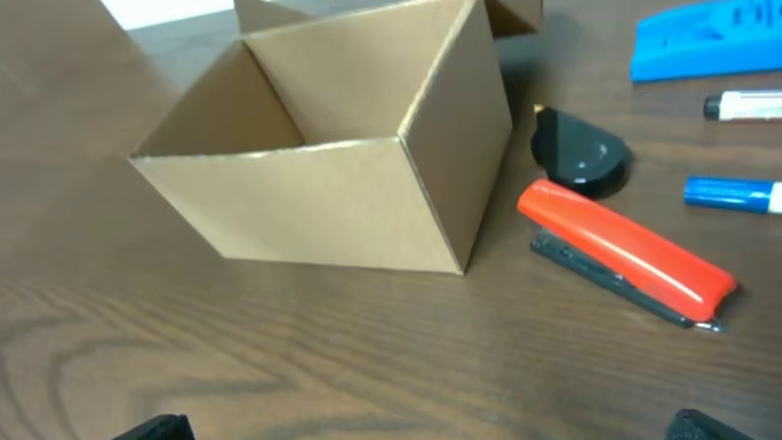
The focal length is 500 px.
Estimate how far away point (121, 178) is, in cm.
51.5
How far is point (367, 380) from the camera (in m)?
0.263
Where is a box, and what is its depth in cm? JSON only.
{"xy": [321, 155], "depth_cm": 23.3}
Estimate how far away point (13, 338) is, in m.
0.398
